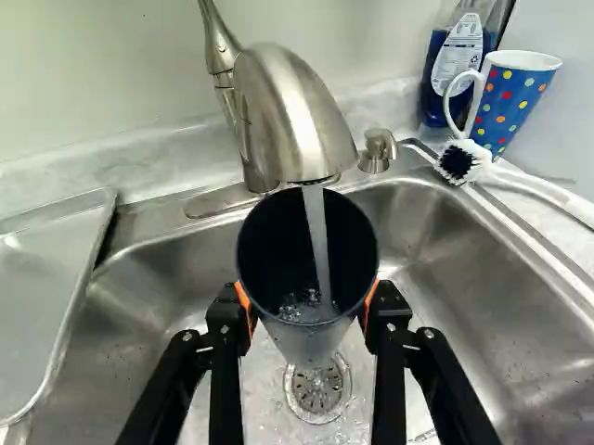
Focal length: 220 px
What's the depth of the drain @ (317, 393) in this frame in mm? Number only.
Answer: 363
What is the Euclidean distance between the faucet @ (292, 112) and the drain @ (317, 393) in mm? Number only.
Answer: 414
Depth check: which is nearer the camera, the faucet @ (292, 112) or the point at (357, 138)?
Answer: faucet @ (292, 112)
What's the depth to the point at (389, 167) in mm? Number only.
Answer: 389
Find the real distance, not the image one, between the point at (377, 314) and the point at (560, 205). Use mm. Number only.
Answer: 354
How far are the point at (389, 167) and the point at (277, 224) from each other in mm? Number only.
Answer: 315
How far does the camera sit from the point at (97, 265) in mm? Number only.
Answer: 295
